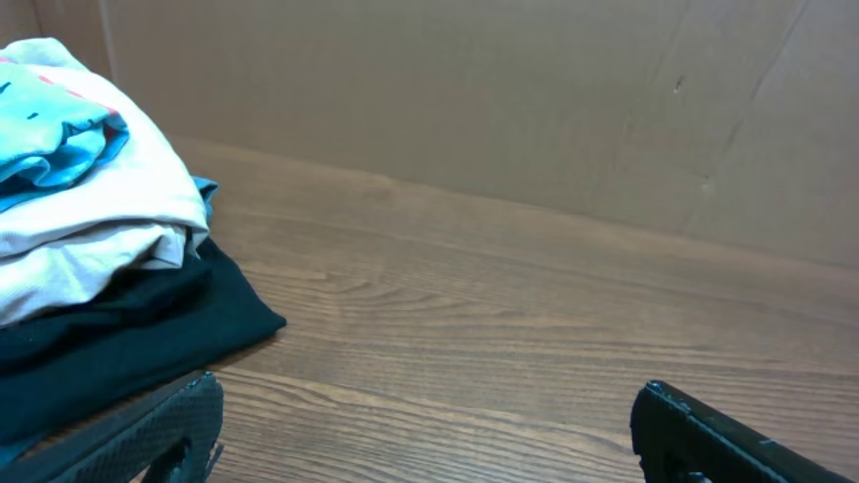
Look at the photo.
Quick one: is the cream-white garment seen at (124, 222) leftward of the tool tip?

yes

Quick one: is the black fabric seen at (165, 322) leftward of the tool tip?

yes

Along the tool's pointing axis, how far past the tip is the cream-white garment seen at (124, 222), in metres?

0.157 m

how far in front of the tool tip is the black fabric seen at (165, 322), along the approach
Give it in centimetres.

15.2 cm

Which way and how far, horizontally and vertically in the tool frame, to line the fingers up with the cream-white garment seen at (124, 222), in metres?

left: 0.176 m / down: 0.027 m

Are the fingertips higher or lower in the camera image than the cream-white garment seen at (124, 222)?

lower

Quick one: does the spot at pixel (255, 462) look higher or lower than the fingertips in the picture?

lower

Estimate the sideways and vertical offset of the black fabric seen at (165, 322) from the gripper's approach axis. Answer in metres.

left: 0.168 m / down: 0.094 m

